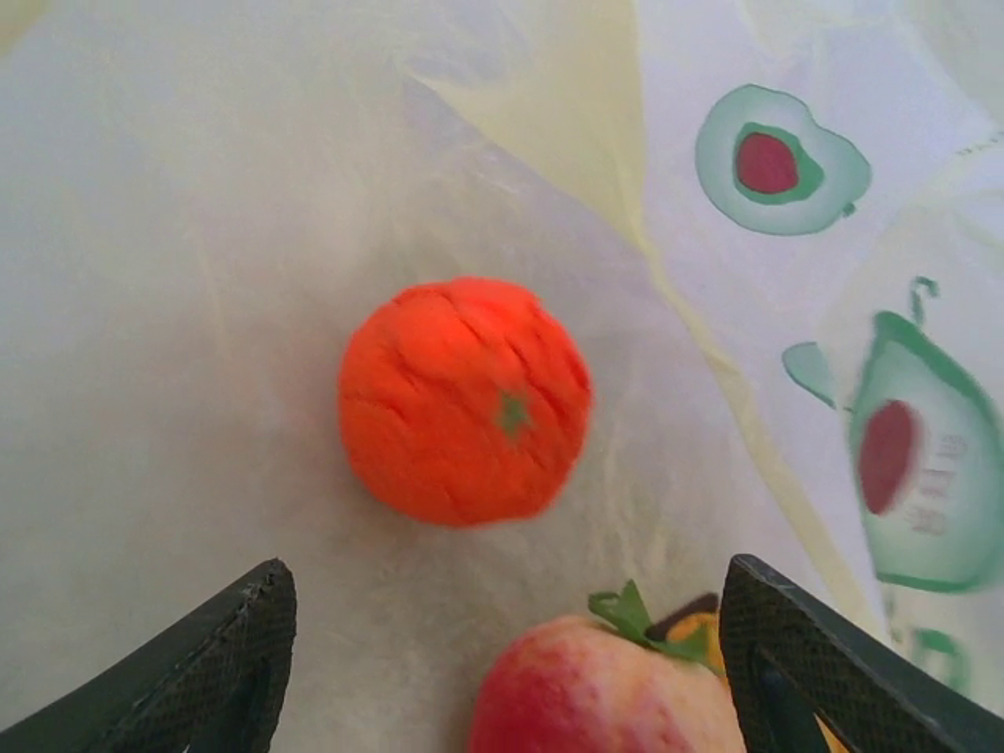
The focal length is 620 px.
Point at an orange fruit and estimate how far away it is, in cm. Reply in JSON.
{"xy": [466, 400], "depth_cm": 13.7}
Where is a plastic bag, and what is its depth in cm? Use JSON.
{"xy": [190, 283], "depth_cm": 15.3}
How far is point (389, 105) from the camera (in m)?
0.217
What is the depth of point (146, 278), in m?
0.147
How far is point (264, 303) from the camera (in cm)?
16.2
